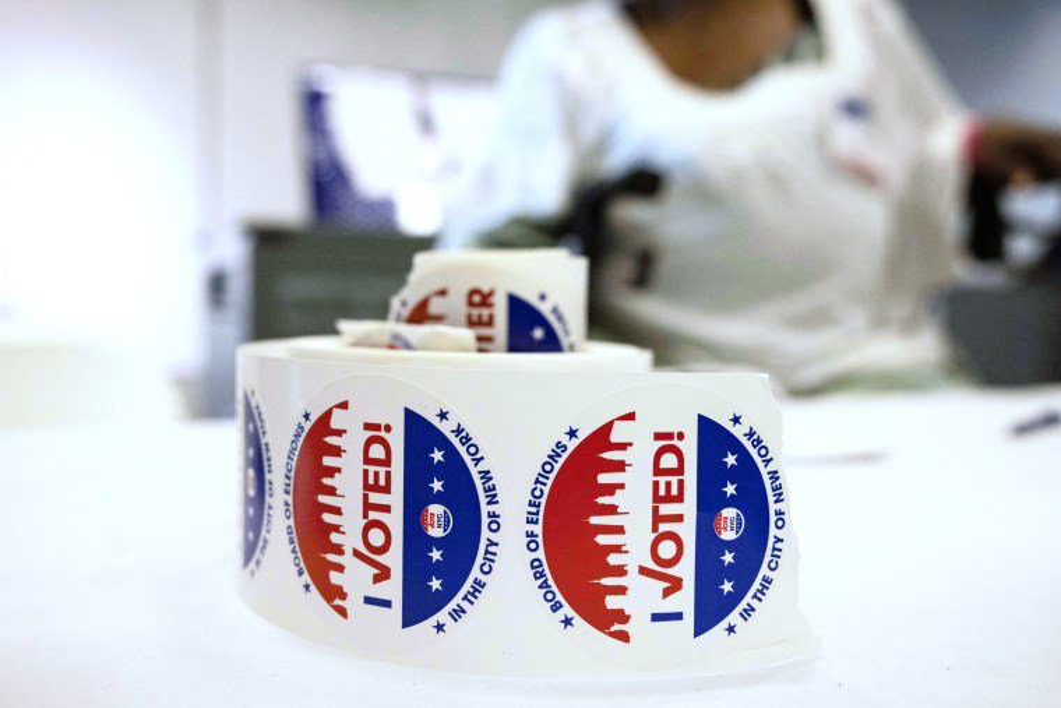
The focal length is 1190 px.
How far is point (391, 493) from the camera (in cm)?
22.9
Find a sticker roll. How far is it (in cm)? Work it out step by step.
Position in the image: (518, 517)
Edges: (242, 479), (795, 550)
Size in pixels = sqrt((795 - 242)^2 + (550 - 479)^2) = 558 px
Real size: about 10.7 cm
Depth = focal length * real size / size in pixels = 1190 * 10.7 / 558 = 22.8 cm
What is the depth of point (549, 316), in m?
0.28
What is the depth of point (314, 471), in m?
0.24
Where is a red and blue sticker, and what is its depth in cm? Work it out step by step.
Position in the image: (655, 524)
Edges: (605, 652), (705, 393)
Size in pixels = sqrt((705 - 605)^2 + (652 - 393)^2) = 278 px
Real size: about 5.3 cm
Depth = focal length * real size / size in pixels = 1190 * 5.3 / 278 = 22.7 cm
